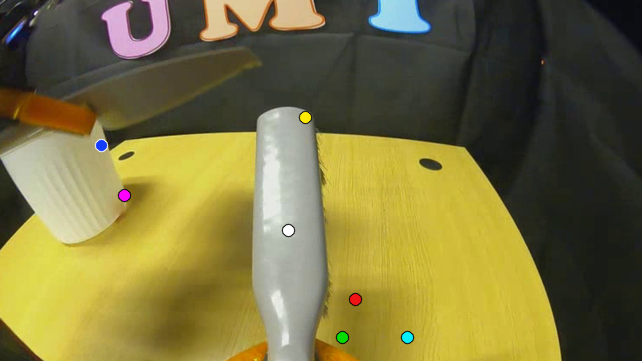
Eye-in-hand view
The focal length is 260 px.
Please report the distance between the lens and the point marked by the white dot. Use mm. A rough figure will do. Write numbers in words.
one hundred thirteen millimetres
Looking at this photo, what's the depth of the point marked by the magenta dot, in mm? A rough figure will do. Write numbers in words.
three hundred twelve millimetres
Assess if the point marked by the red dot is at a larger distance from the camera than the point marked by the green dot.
yes
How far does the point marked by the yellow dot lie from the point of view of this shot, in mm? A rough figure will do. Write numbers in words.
one hundred fifty-six millimetres
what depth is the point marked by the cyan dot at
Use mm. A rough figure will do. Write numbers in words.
one hundred seventy-nine millimetres
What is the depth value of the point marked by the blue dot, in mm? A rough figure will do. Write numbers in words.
two hundred fifty-one millimetres
